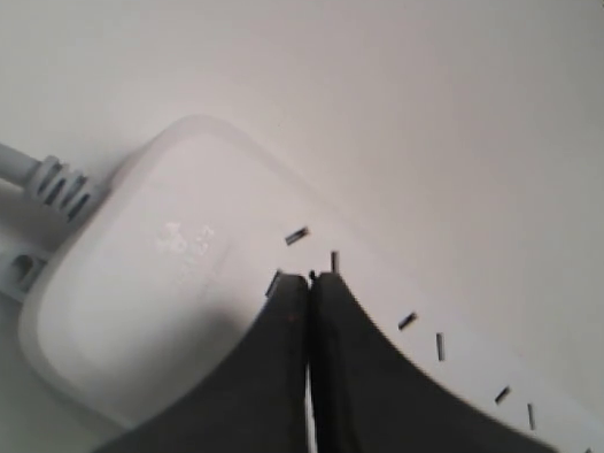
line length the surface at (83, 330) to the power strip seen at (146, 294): 1.4 cm.
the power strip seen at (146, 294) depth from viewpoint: 12.3 cm.
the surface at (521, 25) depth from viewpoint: 27.5 cm.
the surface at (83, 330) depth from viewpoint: 11.6 cm.
